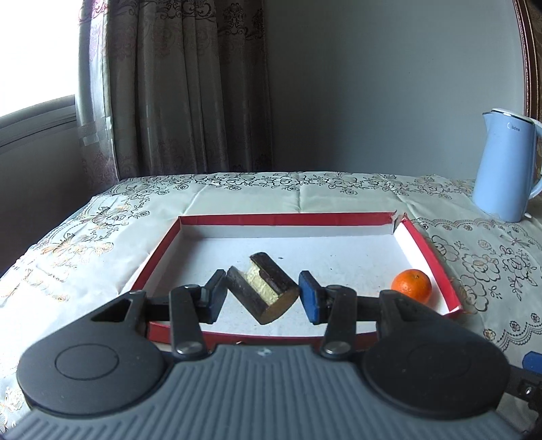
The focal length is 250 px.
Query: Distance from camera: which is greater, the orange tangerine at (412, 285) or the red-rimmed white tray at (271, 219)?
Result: the red-rimmed white tray
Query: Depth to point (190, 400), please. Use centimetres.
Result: 4.1 cm
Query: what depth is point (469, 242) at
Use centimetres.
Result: 30.9 cm
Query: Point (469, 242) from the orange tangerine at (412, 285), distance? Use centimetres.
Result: 22.1 cm
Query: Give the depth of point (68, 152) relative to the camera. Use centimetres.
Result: 62.6 cm
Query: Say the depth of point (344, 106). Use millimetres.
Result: 1053 mm
